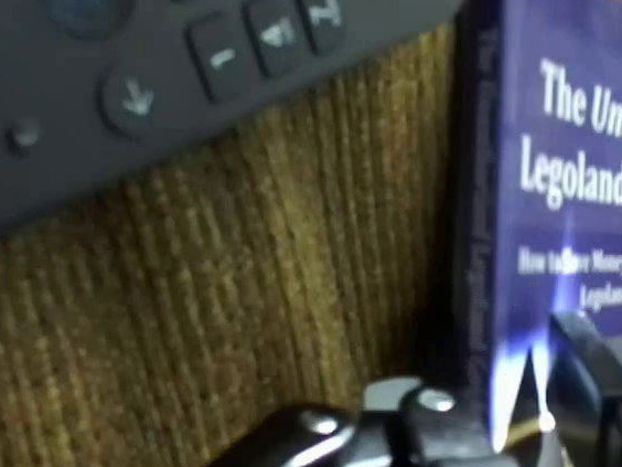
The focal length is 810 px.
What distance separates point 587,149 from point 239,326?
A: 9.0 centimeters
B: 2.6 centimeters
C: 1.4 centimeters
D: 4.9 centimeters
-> A
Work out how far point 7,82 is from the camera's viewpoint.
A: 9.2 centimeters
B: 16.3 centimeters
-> A
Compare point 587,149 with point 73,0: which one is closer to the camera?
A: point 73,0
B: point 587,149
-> A
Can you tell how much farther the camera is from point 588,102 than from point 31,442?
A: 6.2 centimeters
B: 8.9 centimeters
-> A
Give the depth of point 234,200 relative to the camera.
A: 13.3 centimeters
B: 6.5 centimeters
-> A
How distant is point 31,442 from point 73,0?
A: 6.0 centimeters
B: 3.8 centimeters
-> A
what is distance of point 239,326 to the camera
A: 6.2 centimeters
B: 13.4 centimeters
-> B
